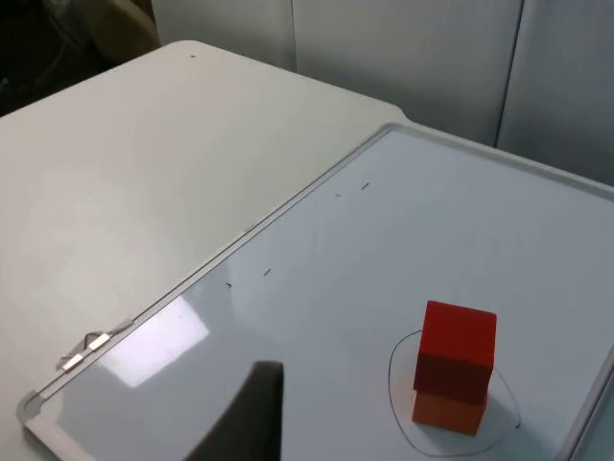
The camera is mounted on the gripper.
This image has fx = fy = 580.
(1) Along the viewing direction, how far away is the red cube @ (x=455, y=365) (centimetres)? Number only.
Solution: 40.2
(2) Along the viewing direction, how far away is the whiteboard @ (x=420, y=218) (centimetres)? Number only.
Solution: 66.5
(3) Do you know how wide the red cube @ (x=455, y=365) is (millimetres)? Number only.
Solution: 48
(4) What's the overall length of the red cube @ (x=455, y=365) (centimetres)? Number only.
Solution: 6.7
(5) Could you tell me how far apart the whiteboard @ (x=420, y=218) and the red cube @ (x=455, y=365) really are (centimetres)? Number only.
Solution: 28.8
